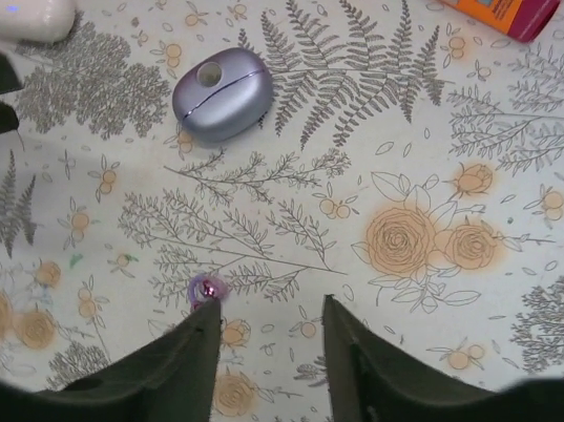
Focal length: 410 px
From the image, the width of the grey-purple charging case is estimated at 6.1 centimetres.
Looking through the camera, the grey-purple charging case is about 24.2 centimetres away.
